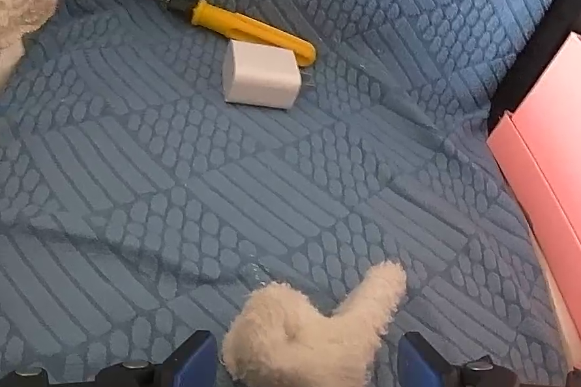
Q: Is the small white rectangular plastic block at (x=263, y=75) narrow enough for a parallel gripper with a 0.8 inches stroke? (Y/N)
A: N
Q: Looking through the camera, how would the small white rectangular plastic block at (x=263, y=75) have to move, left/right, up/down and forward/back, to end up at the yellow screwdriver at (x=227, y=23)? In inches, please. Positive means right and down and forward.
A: (-1.2, -2.2, +1.5)
